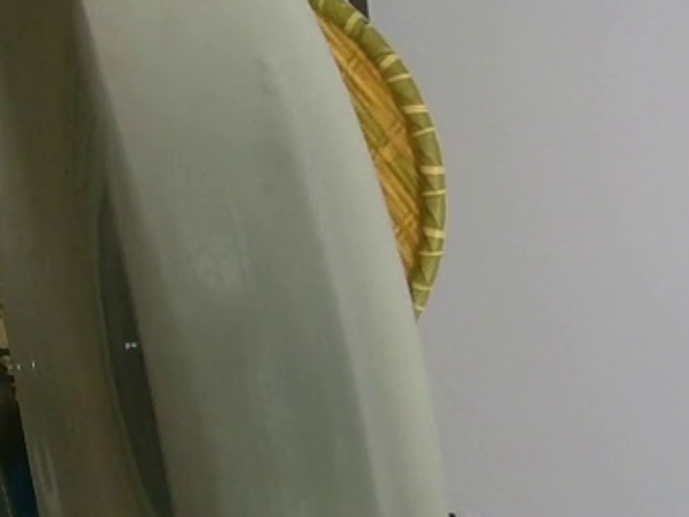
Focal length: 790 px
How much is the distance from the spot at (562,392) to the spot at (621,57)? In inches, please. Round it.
9 in
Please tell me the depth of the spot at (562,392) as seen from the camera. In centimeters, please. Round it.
55 cm
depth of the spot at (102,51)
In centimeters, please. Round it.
7 cm
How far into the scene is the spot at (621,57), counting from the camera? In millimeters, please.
471 mm
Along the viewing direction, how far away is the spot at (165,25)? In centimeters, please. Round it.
7 cm
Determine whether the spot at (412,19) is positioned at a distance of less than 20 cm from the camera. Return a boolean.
false
